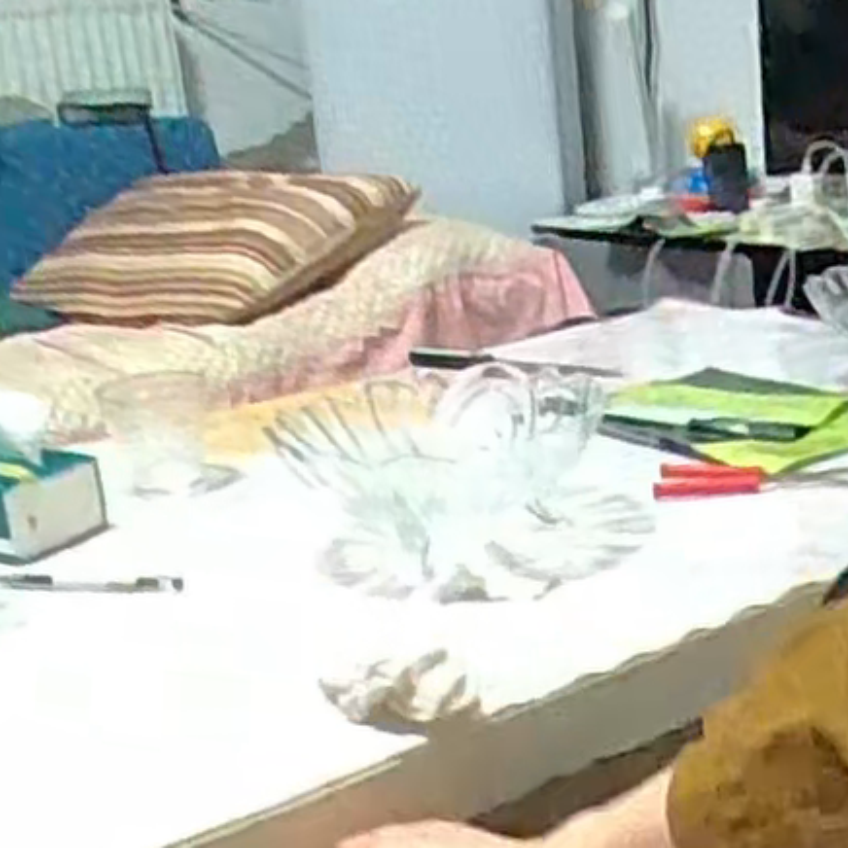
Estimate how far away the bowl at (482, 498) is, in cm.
92.6
